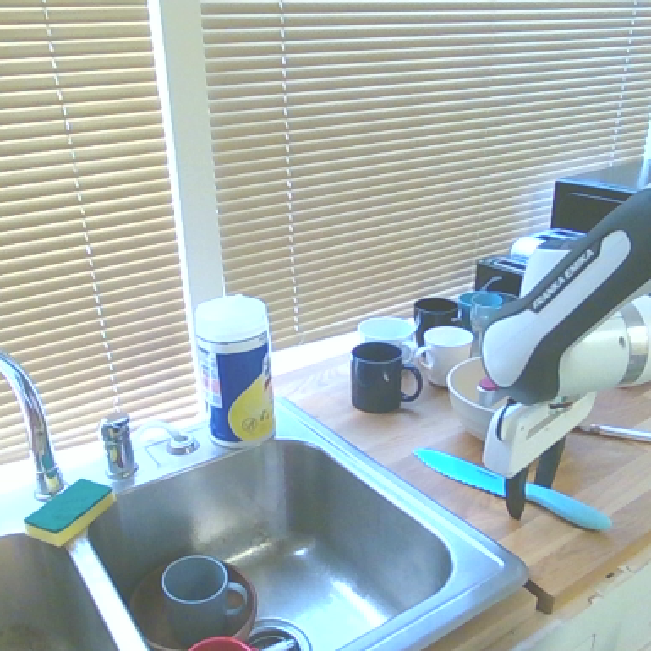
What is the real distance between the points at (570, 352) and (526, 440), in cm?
19.2
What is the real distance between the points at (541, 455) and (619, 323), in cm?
29.1
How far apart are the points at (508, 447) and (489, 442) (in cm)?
2.3
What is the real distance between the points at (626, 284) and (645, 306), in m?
0.155
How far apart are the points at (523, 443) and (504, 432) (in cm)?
3.3
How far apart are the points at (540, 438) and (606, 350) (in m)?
0.191
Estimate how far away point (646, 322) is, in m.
0.632
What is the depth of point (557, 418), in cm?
79.9
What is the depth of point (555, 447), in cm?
85.0
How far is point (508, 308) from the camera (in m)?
0.643
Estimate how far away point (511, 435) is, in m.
0.737
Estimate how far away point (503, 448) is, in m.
0.746
